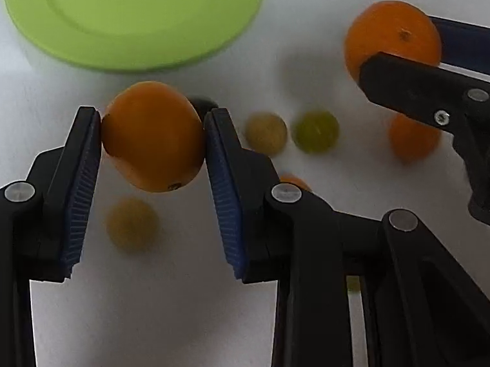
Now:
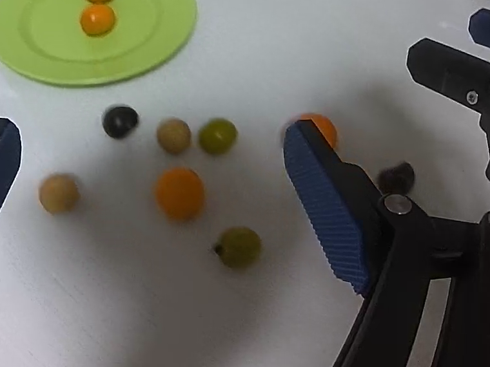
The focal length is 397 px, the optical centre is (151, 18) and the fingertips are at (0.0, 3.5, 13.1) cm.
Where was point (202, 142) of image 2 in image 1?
[298, 139]
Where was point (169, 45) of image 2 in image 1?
[235, 18]
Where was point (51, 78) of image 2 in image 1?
[91, 61]
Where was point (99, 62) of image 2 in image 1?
[149, 40]
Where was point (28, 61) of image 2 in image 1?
[61, 38]
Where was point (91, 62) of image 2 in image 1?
[138, 40]
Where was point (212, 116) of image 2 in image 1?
[304, 106]
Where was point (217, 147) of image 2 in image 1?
[318, 145]
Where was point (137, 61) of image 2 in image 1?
[197, 38]
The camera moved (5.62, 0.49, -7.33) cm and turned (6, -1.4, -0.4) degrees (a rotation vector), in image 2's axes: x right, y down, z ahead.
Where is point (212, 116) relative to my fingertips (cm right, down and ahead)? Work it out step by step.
Same point in image 1: (304, 106)
Lens distortion: large, but it mostly cancels out here
Without the rotation = (304, 106) rotated by (-6, 1.4, 0.4) degrees = (319, 153)
Shift in x = 319 - 212 = 107 px
Pixels from centre = 319 - 151 = 168 px
Depth = (focal length · move right - pixels from centre · move ahead) / shift = (397 · 5.62 - 168 · (-7.33)) / 107 = (2231.14 - (-1231.44)) / 107 = 3462.58 / 107 = 32.4 cm
Right of the camera ≈ 5.1 cm
Down from the camera ≈ 8.2 cm
Offset = (right, down, depth) - fingertips = (5.1, 8.2, 32.4) - (0.0, 3.5, 13.1) = (5.1, 4.7, 19.3) cm
Between the fingers? no
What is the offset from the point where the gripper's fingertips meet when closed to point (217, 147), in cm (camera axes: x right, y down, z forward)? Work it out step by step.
Same point in image 1: (318, 145)
Lens distortion: too large to triangulate
Depth ≈ 27.6 cm
Right of the camera ≈ 4.8 cm
Down from the camera ≈ 9.5 cm
Offset = (right, down, depth) - fingertips = (4.8, 9.5, 27.6) - (0.0, 3.5, 13.1) = (4.8, 6.0, 14.5) cm
Between the fingers? no
